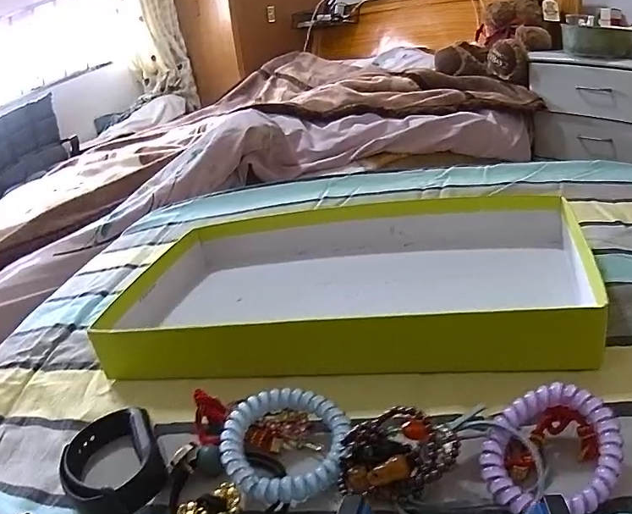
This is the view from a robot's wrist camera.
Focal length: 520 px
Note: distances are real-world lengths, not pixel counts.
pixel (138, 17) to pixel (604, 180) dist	3013 millimeters.
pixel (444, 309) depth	280 millimeters.
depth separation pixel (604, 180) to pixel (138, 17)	2309 millimeters.
